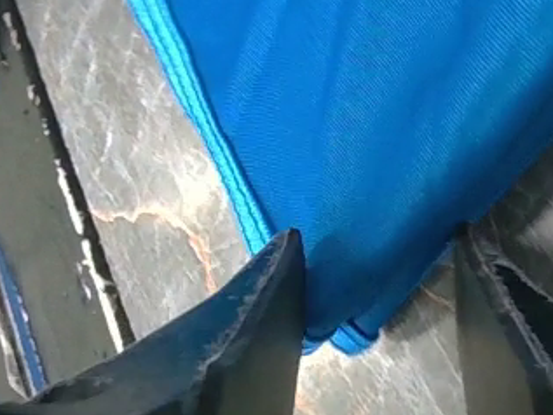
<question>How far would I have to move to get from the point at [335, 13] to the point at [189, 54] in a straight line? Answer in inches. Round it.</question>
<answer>2</answer>
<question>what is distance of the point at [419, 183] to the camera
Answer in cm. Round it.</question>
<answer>14</answer>
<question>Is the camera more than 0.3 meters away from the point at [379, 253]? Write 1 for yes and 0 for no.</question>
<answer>0</answer>
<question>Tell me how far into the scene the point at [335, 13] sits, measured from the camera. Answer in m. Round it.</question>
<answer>0.16</answer>
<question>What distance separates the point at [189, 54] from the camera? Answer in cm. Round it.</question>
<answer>20</answer>
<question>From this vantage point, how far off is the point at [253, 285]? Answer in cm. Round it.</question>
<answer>11</answer>
